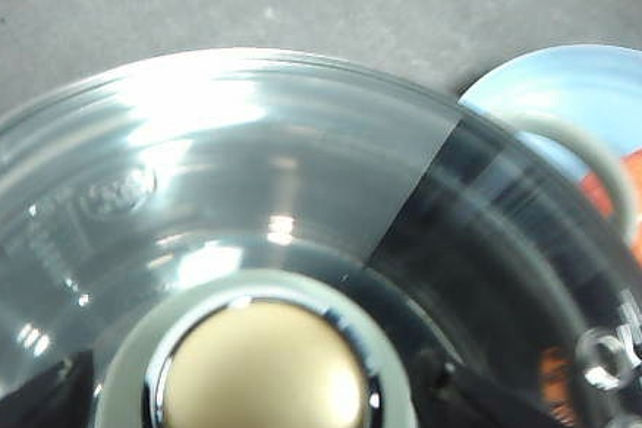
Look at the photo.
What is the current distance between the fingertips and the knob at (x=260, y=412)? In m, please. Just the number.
0.009
